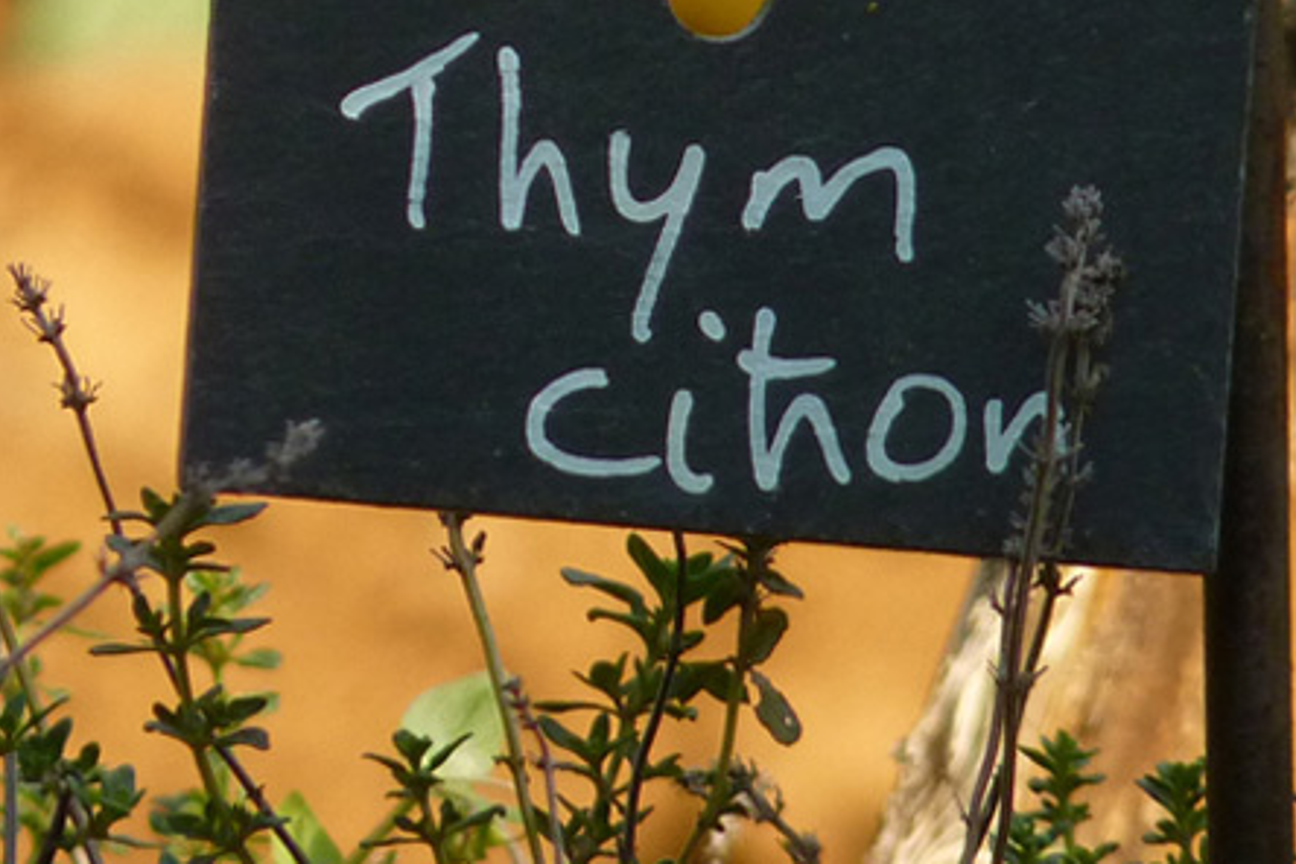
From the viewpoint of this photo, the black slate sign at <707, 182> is 34.1 cm away.
